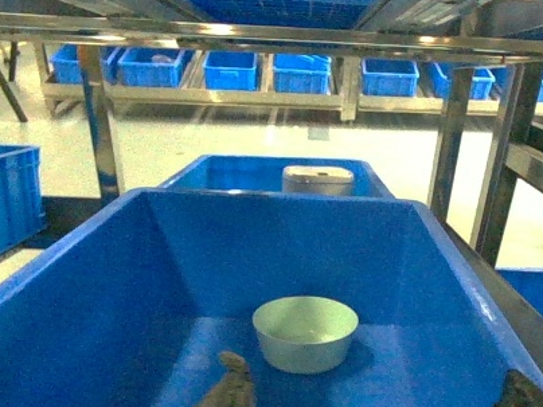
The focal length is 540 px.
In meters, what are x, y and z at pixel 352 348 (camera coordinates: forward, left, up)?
(0.622, -0.097, -0.173)

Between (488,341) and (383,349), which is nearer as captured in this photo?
(488,341)

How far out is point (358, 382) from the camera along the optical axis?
55.7 centimetres

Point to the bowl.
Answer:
(304,332)

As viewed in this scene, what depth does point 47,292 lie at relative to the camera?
0.42 m

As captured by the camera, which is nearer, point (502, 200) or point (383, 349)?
point (383, 349)

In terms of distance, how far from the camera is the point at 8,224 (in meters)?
1.00

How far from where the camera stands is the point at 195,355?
0.61 meters

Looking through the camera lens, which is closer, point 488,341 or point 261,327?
point 488,341

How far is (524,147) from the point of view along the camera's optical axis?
0.93 meters

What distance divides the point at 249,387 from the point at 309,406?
457 mm

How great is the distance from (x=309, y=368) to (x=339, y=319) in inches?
3.23

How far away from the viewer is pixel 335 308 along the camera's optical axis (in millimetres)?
630

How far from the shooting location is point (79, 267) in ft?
1.59

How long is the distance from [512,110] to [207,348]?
2.234 feet

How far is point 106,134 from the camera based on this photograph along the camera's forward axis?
3.417 ft

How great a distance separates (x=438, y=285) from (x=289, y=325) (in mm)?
216

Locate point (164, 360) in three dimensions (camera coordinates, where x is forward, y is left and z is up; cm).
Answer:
(59.8, 11.8, -17.6)
